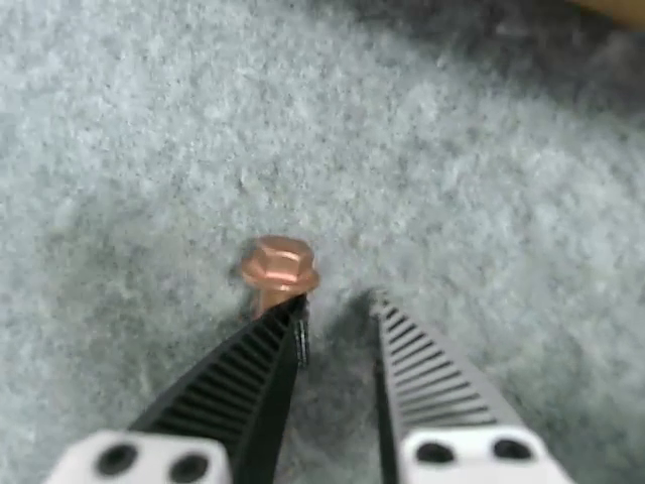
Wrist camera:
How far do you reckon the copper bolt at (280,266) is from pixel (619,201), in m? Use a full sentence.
distance from the copper bolt at (280,266) to pixel (619,201) is roughly 0.073 m

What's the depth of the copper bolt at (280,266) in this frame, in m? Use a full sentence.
Measured from the camera, the copper bolt at (280,266) is 0.106 m away.

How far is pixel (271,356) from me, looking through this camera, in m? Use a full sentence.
Pixel (271,356) lies at roughly 0.106 m from the camera.

